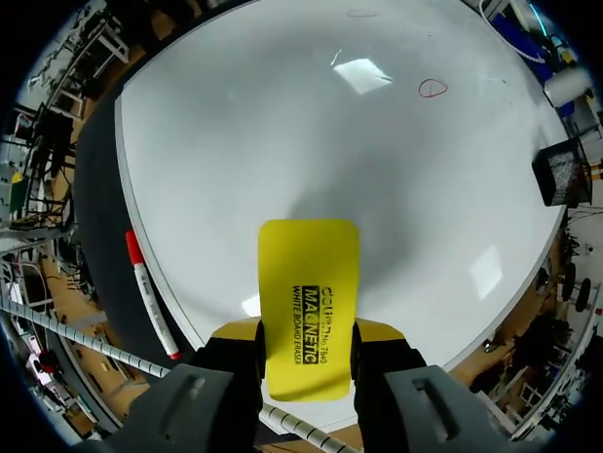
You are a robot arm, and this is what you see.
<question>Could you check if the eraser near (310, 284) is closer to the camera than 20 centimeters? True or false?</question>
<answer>True</answer>
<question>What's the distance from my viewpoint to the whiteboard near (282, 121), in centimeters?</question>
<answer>16.0 centimeters</answer>
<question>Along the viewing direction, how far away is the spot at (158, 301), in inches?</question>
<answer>6.7 inches</answer>
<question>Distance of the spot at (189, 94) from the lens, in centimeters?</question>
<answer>17.0 centimeters</answer>
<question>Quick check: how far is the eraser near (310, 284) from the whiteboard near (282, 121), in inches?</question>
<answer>5.4 inches</answer>
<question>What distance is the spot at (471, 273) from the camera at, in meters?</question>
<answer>0.142 meters</answer>
